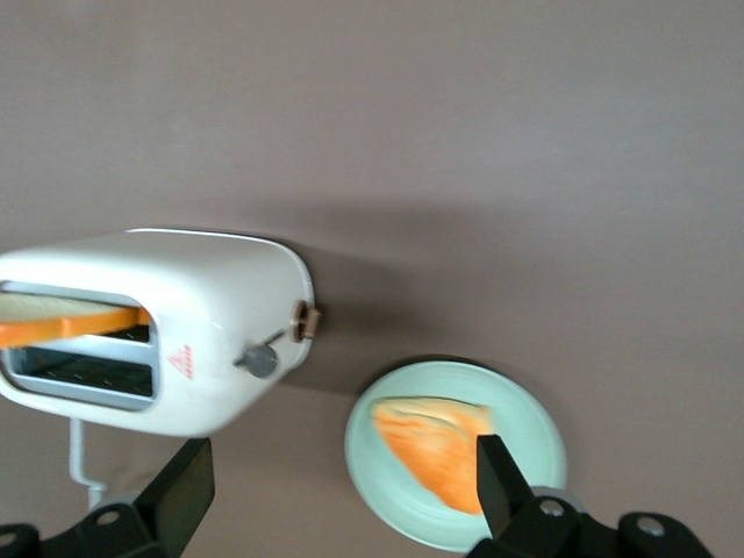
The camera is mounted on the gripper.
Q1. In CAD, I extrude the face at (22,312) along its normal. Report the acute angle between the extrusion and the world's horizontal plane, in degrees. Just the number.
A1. 1

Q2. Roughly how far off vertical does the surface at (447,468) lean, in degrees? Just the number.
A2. 79

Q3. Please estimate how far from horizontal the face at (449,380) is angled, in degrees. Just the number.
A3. 10

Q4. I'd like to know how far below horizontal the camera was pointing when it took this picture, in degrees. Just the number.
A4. 72

